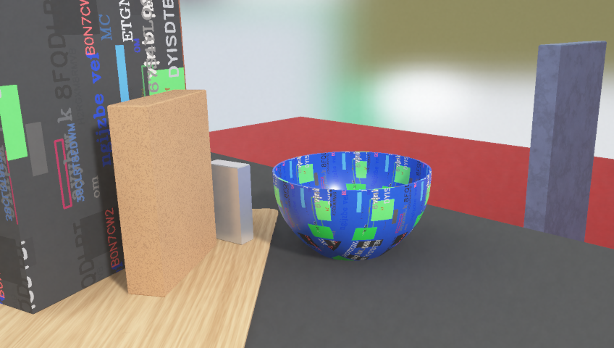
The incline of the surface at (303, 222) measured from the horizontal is 71 deg.
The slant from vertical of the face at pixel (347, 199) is 1 deg.
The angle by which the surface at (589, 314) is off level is 0 deg.
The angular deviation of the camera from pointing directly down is 75 deg.
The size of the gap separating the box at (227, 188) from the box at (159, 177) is 1 centimetre.
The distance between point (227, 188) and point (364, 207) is 13 centimetres.
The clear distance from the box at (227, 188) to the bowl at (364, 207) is 2 centimetres.
